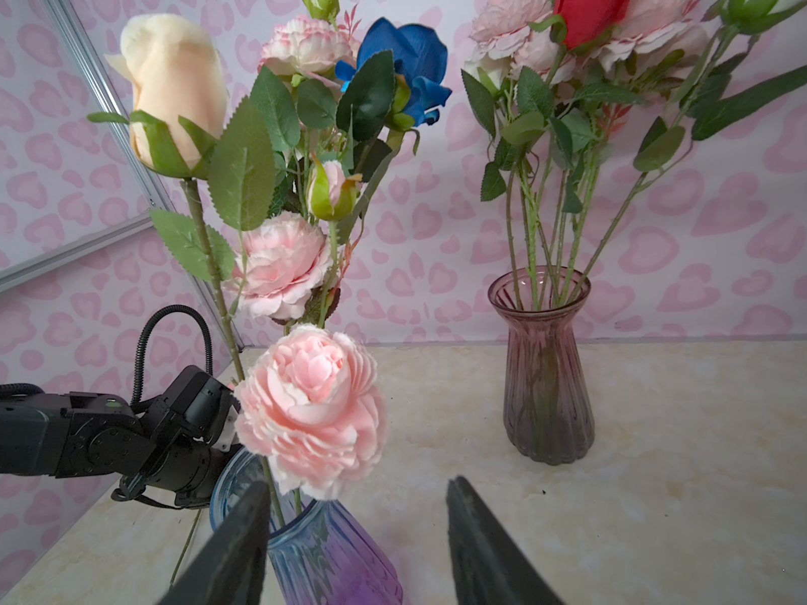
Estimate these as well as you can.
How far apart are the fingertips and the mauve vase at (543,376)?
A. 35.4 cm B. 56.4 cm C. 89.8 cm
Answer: A.
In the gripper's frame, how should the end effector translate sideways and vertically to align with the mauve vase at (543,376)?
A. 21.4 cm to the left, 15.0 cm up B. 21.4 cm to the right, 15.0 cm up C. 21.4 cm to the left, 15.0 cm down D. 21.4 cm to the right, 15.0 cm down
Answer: D.
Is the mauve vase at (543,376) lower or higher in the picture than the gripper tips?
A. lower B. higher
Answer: B.
